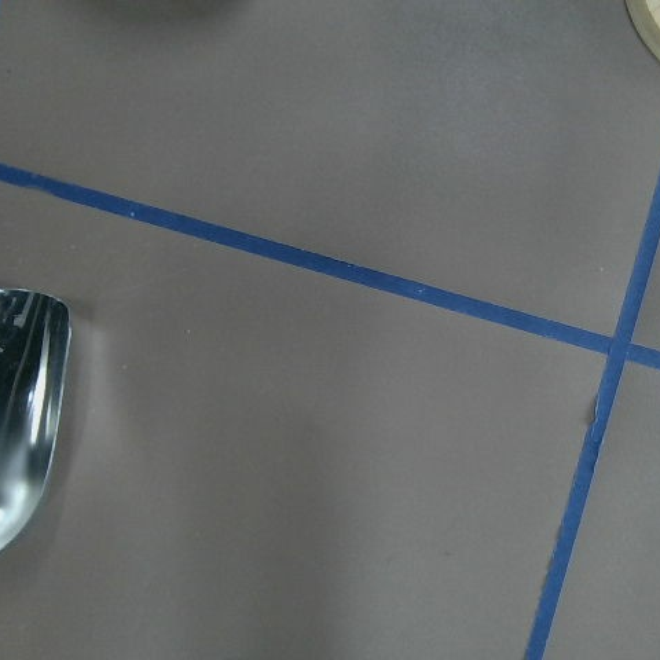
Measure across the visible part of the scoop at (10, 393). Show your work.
Physical size ≈ 13.4 cm
Edges: (10, 541), (11, 289)
Size in pixels = sqrt((11 - 10)^2 + (541 - 289)^2) = 252 px
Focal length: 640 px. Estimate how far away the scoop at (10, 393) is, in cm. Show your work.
Distance from the camera = focal length * physical size / size in pixels = 640 * 13.4 / 252 = 34.0 cm
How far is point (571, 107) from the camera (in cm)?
36.7
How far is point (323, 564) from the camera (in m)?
0.359
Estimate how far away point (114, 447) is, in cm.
36.0
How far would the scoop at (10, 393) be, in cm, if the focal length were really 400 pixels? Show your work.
Distance from the camera = focal length * physical size / size in pixels = 400 * 13.4 / 252 = 21.3 cm
